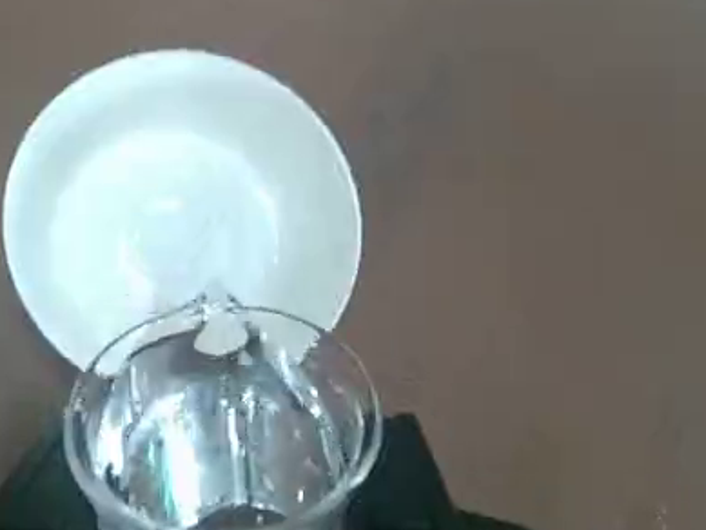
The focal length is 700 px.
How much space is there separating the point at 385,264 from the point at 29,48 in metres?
0.17

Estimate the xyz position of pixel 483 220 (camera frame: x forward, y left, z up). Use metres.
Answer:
(0.326, -0.058, 0.021)

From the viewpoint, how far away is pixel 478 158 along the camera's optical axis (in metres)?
0.33

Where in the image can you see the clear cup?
(222, 467)

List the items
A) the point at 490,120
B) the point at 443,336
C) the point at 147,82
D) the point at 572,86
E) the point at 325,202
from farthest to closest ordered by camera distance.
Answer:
the point at 572,86 > the point at 490,120 > the point at 443,336 > the point at 325,202 > the point at 147,82

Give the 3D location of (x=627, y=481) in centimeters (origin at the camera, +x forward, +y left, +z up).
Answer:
(33.0, -12.0, -9.5)

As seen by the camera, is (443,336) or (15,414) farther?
(443,336)

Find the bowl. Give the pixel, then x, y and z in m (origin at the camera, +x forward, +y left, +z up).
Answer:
[178,204], at (0.261, 0.066, 0.023)

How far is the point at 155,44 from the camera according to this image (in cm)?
28.0

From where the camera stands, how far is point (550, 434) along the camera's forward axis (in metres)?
0.32

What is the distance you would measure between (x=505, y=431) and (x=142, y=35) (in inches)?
8.91

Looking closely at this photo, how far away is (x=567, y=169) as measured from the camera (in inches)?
13.73

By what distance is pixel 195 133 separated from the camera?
10.15 inches

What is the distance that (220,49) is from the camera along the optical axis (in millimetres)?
290

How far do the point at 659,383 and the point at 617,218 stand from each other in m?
0.08

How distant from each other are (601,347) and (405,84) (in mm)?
151

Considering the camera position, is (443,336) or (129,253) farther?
(443,336)

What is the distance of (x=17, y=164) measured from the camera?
212 millimetres

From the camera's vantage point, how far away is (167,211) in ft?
0.85
